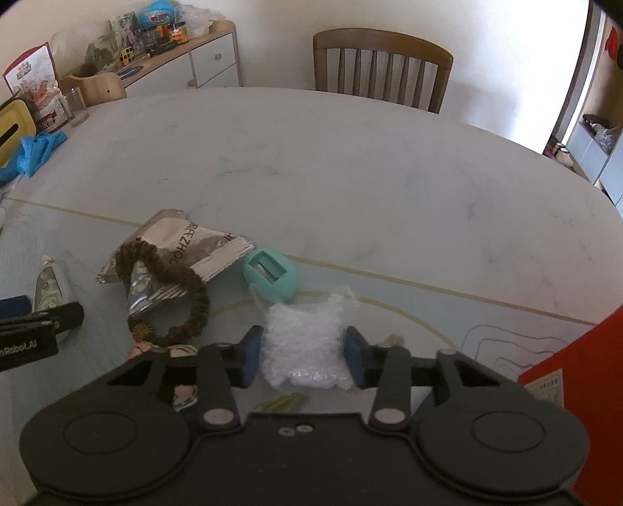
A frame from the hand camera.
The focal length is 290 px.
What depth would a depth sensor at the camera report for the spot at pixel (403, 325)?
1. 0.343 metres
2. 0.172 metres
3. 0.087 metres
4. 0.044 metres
2
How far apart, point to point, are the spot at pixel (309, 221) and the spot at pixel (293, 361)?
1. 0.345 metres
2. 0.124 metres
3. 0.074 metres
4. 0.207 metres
2
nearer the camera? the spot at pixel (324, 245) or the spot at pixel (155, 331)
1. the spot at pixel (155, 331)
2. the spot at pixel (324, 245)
1
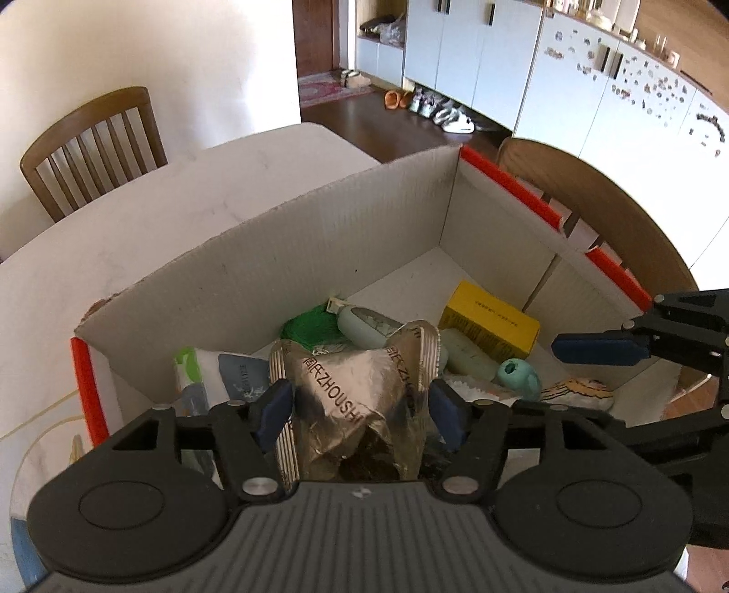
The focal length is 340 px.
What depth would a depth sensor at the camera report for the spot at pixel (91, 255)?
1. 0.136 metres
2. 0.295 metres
2
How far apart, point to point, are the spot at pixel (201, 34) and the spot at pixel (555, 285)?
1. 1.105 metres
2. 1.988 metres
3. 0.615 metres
1
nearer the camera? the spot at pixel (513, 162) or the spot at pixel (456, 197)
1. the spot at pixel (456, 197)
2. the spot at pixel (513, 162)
1
